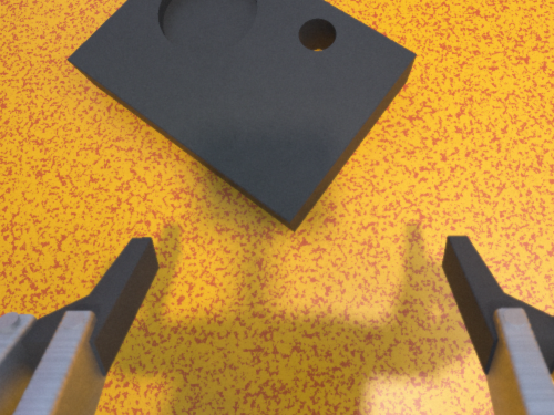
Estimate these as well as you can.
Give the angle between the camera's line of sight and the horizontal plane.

76 deg.

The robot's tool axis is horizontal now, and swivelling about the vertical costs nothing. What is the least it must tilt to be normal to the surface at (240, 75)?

90 deg.

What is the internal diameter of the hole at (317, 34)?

1.5 cm.

